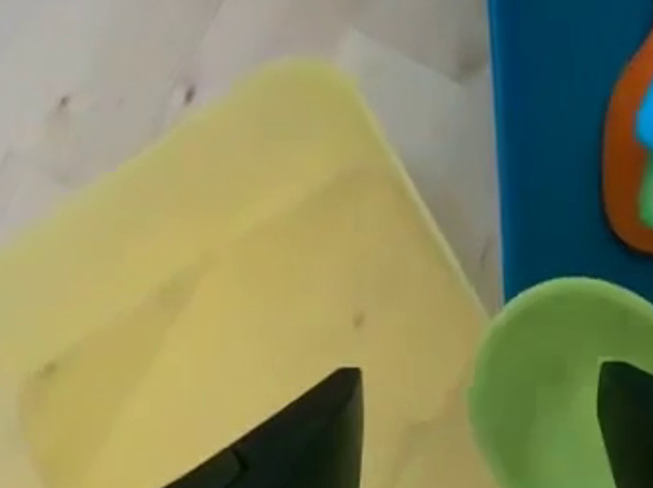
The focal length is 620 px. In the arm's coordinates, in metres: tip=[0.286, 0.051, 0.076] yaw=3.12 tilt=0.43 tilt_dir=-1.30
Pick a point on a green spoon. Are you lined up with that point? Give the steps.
Green spoon: at (586, 408)
Going straight down, the gripper lands at: (476, 385)
Offset right in the picture ≈ 0.021 m
Offset up in the picture ≈ -0.006 m
Picture right, in the arm's axes = (cos(yaw), sin(yaw)) = (cos(3.12), sin(3.12)) = (-1.000, 0.022)
Picture up, in the arm's axes = (-sin(yaw), cos(yaw)) = (-0.022, -1.000)
Move = offset right × picture right + offset up × picture up = 0.021 × (-1.000, 0.022) + (-0.006) × (-0.022, -1.000) = (-0.021, 0.006) m
Target = tip + move = (0.286, 0.051) + (-0.021, 0.006) = (0.265, 0.057) m
Distance to move = √((-0.021)² + 0.006²) = 0.022 m
Lined up (within 0.02 m)? 0.022 ≥ 0.02, so no
